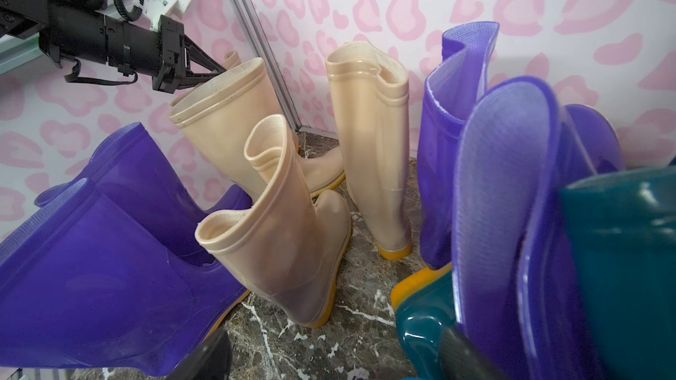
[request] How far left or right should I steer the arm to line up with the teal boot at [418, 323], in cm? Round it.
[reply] Roughly 10 cm right.
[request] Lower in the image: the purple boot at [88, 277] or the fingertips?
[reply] The fingertips are lower in the image.
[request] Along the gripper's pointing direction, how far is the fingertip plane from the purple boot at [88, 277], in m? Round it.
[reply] Something like 0.14 m.
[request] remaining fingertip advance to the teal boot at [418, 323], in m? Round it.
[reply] I'd say 0.14 m.
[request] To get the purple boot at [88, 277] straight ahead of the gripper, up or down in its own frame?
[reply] Move the gripper down.
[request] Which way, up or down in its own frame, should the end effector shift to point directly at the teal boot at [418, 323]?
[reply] Move down.
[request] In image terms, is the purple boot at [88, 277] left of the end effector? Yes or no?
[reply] yes
